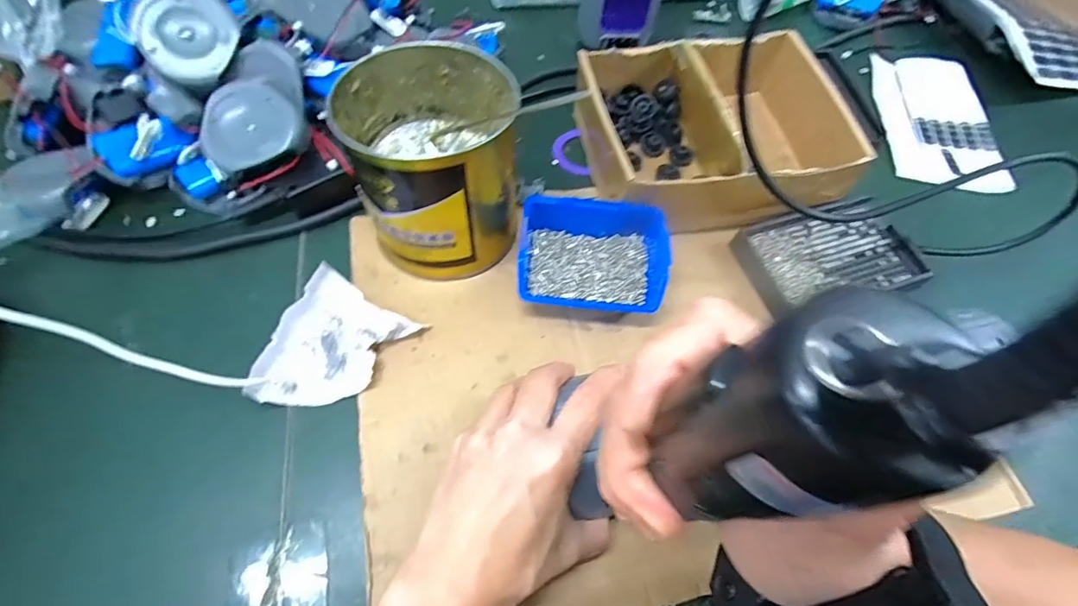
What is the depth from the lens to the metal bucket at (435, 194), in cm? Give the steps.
Edge pixels: (426, 41), (426, 279)
Actual size across the line of sight ≈ 17.9 cm
Size in the image = 279 - 41 = 238 px
Focal length ≈ 490 px
Distance from the camera = focal length · actual size / size in the image = 490 · 17.9 / 238 = 36.9 cm
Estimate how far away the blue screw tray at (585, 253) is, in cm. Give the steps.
Edge pixels: (517, 253), (672, 253)
Actual size across the line of sight ≈ 12.1 cm
Size in the image = 672 - 517 = 155 px
Distance from the camera = focal length · actual size / size in the image = 490 · 12.1 / 155 = 38.3 cm
